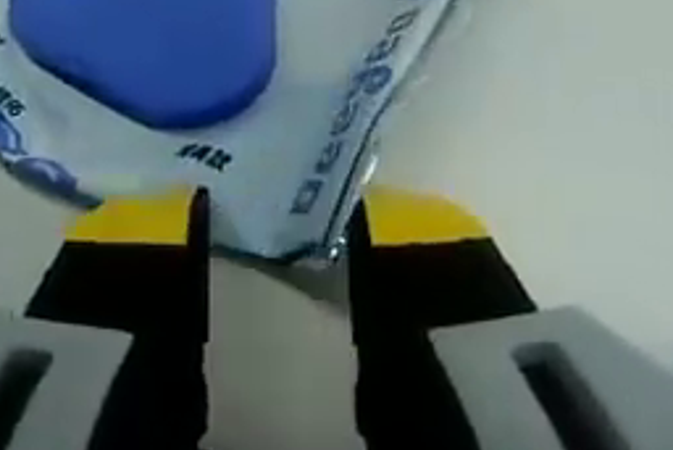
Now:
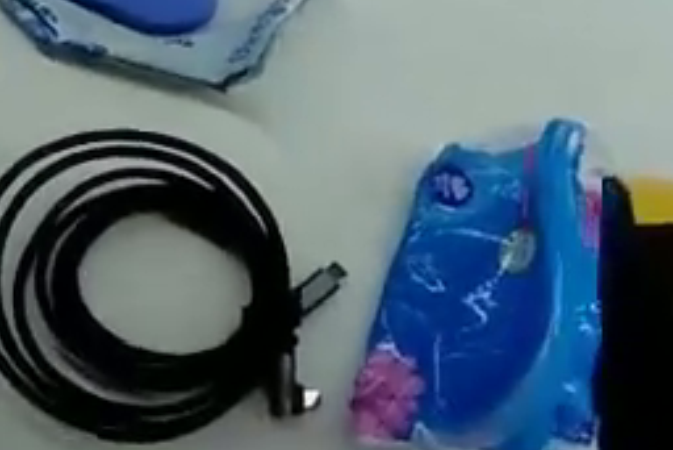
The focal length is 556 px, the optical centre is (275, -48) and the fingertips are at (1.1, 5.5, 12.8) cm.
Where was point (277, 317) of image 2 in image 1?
out of view
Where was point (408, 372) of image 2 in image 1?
out of view
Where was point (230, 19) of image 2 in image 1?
[301, 82]
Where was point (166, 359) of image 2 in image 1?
out of view
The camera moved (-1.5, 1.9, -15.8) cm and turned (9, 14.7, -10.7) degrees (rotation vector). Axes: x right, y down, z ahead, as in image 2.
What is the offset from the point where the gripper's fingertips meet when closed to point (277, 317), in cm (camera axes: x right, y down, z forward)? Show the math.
Match in image 1: out of view, so can't triangulate
Depth by eye ≈ 16.0 cm
Right of the camera ≈ 0.1 cm
Down from the camera ≈ 12.4 cm
From the fingertips = (right, down, depth) - fingertips = (0.1, 12.4, 16.0) - (1.1, 5.5, 12.8) = (-1.0, 6.9, 3.2) cm
Is that point where the fingertips would close? no
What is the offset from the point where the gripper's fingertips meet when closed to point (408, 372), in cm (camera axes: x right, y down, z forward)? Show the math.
Match in image 1: out of view, so can't triangulate
Depth by eye ≈ 14.2 cm
Right of the camera ≈ 4.4 cm
Down from the camera ≈ 14.0 cm
From the fingertips = (right, down, depth) - fingertips = (4.4, 14.0, 14.2) - (1.1, 5.5, 12.8) = (3.3, 8.5, 1.4) cm
Is that point where the fingertips would close? no
